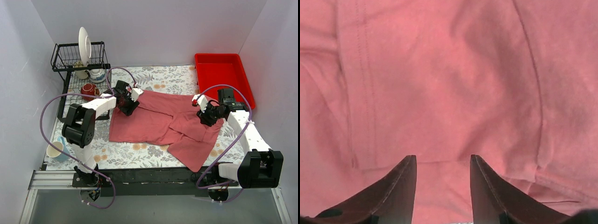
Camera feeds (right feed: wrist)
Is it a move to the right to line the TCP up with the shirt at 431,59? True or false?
false
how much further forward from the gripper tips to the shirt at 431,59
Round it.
0.11 meters or so.
